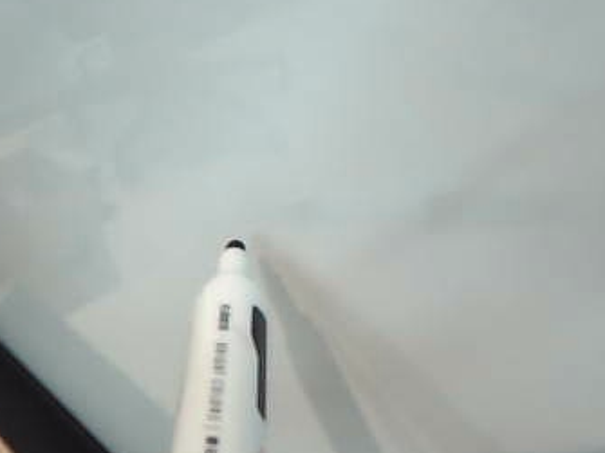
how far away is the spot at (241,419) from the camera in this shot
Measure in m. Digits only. 0.12
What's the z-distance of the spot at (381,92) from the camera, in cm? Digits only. 16
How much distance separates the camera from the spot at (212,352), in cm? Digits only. 13
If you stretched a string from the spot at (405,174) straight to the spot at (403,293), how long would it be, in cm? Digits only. 3
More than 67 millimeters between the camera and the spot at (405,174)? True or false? true
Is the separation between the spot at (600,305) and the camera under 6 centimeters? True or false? false
